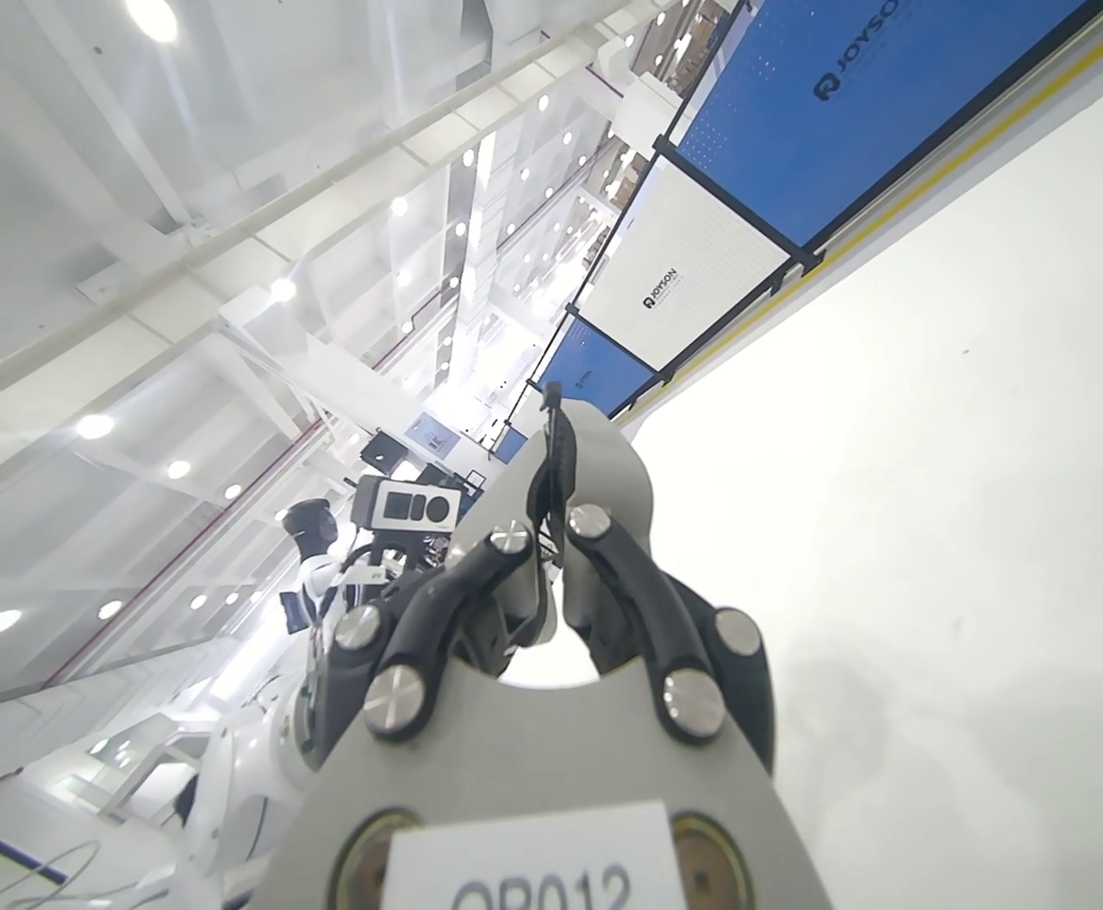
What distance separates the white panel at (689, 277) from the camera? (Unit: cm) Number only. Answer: 260.6
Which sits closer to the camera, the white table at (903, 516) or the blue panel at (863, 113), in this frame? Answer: white table
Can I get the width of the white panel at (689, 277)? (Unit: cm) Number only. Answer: 93.2
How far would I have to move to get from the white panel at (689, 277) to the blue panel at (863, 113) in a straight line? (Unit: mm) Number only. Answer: 1073
